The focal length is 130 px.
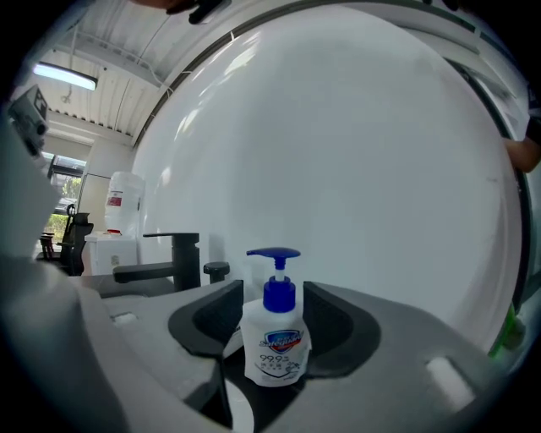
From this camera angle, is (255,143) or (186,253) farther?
(255,143)

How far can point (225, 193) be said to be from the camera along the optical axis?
0.834 feet

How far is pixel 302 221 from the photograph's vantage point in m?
0.180

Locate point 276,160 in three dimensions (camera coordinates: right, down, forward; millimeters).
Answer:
(7, -100, 207)

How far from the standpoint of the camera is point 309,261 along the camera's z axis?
0.559 feet

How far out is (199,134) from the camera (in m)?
0.346

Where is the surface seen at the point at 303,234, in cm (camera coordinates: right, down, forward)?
(4.3, 2.3, 17.8)

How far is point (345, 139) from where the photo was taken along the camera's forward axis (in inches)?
6.27

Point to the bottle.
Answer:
(276,338)

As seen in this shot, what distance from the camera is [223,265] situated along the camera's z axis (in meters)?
0.167

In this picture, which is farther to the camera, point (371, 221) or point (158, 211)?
point (158, 211)

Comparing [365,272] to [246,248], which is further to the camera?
[246,248]

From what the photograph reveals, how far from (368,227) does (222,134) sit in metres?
0.373

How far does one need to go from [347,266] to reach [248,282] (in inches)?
6.46

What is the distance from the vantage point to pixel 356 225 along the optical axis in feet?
0.485

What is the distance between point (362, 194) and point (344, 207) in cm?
3.0

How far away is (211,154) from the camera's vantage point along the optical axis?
0.967ft

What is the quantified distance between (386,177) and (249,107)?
327mm
